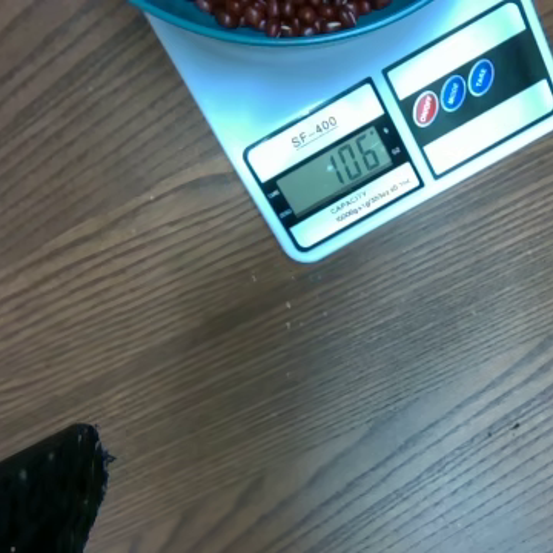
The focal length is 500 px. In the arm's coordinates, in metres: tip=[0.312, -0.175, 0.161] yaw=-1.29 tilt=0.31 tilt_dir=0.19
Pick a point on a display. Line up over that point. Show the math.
Display: at (343, 160)
Going straight down, the gripper lands at: (339, 294)
Offset right in the image ≈ 0.002 m
Offset up in the image ≈ 0.067 m
Image right, in the arm's axes = (cos(yaw), sin(yaw)) = (cos(-1.29), sin(-1.29)) = (0.277, -0.961)
Image up, in the arm's axes = (-sin(yaw), cos(yaw)) = (0.961, 0.277)
Move = offset right * image right + offset up * image up = 0.002 * (0.277, -0.961) + 0.067 * (0.961, 0.277) = (0.065, 0.017) m
Target = tip + move = (0.312, -0.175) + (0.065, 0.017) = (0.377, -0.158) m
Distance to move = sqrt(0.065^2 + 0.017^2) = 0.067 m
Already lined up (within 0.02 m)? 0.067 >= 0.02, so no
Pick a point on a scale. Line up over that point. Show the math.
Scale: at (470, 129)
Going straight down, the gripper lands at: (339, 294)
Offset right in the image ≈ 0.061 m
Offset up in the image ≈ 0.082 m
Image right, in the arm's axes = (cos(yaw), sin(yaw)) = (cos(-1.29), sin(-1.29)) = (0.277, -0.961)
Image up, in the arm's axes = (-sin(yaw), cos(yaw)) = (0.961, 0.277)
Move = offset right * image right + offset up * image up = 0.061 * (0.277, -0.961) + 0.082 * (0.961, 0.277) = (0.096, -0.036) m
Target = tip + move = (0.312, -0.175) + (0.096, -0.036) = (0.408, -0.211) m
Distance to move = sqrt(0.096^2 + (-0.036)^2) = 0.103 m
Already lined up (within 0.02 m)? 0.103 >= 0.02, so no
